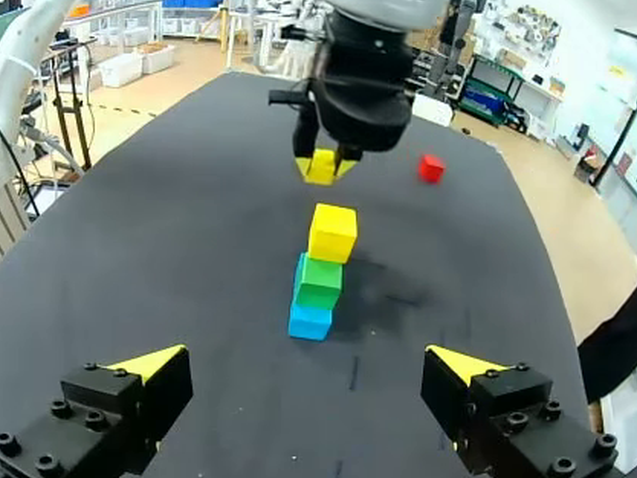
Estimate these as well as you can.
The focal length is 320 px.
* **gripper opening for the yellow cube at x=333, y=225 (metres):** 0.033
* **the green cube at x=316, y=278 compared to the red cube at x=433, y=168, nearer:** green cube
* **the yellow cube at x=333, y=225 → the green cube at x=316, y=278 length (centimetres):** 4.0
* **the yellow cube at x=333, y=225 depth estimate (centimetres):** 23.1
